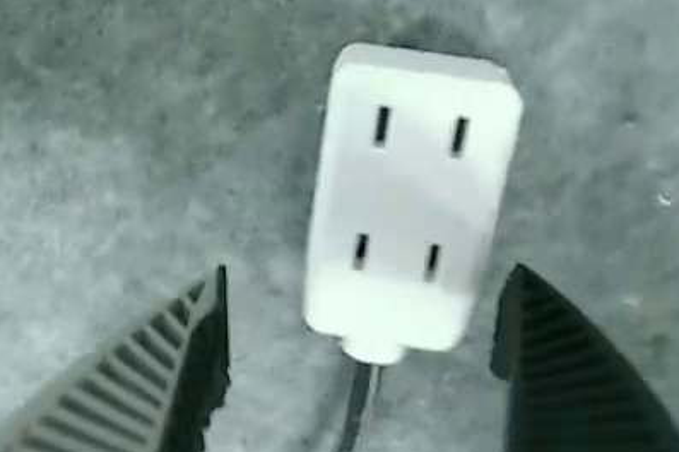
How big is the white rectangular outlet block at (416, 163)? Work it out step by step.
Physical size ≈ 5.4 cm
Edge pixels: (387, 365), (432, 53)
Size in the image = √((432 - 387)² + (365 - 53)²) = 315 px
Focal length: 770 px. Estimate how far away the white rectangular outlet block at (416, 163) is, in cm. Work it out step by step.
Distance = focal length × physical size / size in the image = 770 × 5.4 / 315 = 13.2 cm
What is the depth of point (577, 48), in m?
0.126
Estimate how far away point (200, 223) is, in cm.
13.9
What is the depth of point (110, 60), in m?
0.129
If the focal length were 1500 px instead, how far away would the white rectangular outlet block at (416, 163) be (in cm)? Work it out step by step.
Distance = focal length × physical size / size in the image = 1500 × 5.4 / 315 = 25.7 cm
